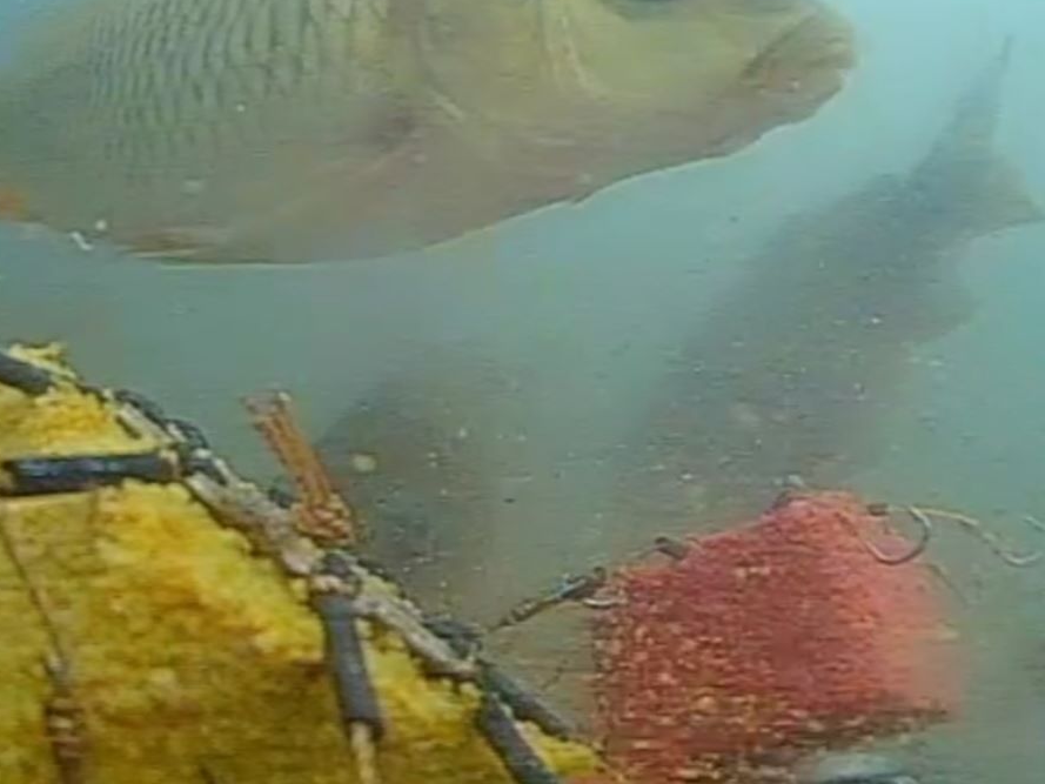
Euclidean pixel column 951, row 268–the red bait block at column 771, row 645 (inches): 4.3
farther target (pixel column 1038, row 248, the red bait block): pixel column 1038, row 248
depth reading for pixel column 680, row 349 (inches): 22.4
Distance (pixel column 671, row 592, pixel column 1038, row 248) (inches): 4.6
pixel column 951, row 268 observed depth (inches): 22.8
